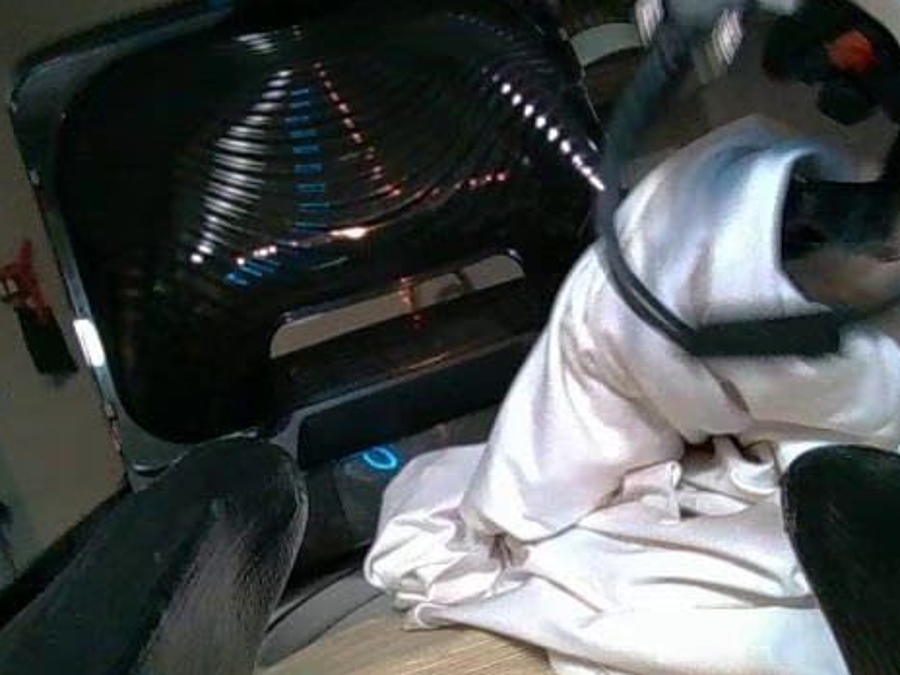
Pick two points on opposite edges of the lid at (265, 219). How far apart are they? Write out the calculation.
Physical size ≈ 45.7 cm
Opposite edges: (69, 281), (592, 116)
Apparent size = √((592 - 69)² + (281 - 116)²) = 548 px
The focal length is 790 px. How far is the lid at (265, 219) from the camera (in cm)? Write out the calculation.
Depth = focal length · physical size / apparent size = 790 · 45.7 / 548 = 65.9 cm
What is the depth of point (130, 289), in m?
0.627
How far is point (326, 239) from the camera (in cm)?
63.6
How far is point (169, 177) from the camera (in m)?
0.636
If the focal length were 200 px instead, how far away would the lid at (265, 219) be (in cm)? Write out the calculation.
Depth = focal length · physical size / apparent size = 200 · 45.7 / 548 = 16.7 cm
